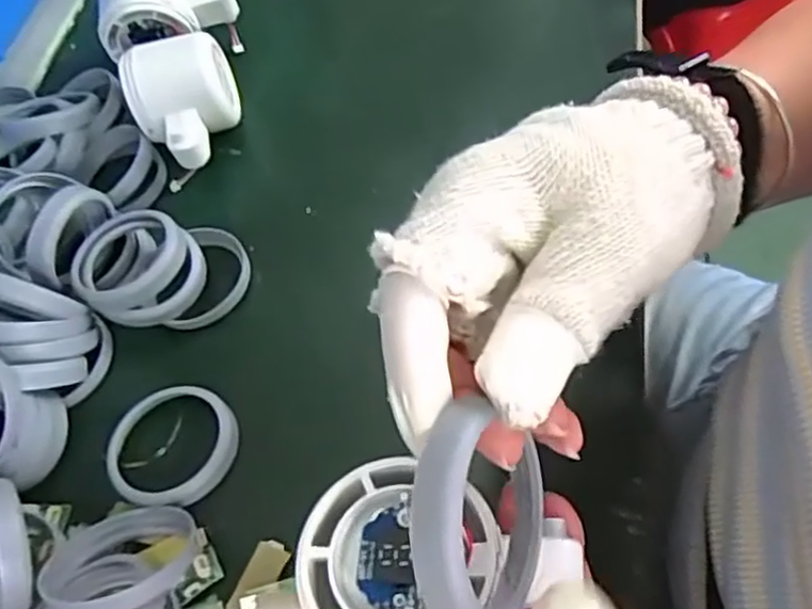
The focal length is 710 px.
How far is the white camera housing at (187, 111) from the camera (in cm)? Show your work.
Edges: (155, 40), (202, 168)
Real span: about 8.2 cm
Span in the image = sqrt((202 - 155)^2 + (168 - 40)^2) = 136 px
Depth = focal length * real span / span in the image = 710 * 8.2 / 136 = 42.8 cm
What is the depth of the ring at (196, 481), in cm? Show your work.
Edges: (107, 445), (239, 444)
Real span: about 6.4 cm
Span in the image = sqrt((239 - 107)^2 + (445 - 444)^2) = 132 px
Depth = focal length * real span / span in the image = 710 * 6.4 / 132 = 34.4 cm
